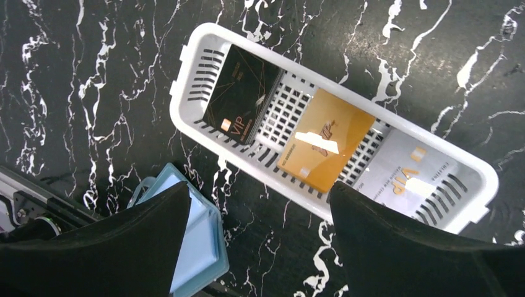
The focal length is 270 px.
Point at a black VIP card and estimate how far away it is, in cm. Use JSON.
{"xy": [250, 77], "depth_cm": 25.4}
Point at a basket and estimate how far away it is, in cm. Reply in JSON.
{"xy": [452, 207], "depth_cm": 21.6}
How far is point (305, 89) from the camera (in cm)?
25.5
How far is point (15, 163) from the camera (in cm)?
45.7
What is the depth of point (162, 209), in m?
0.11
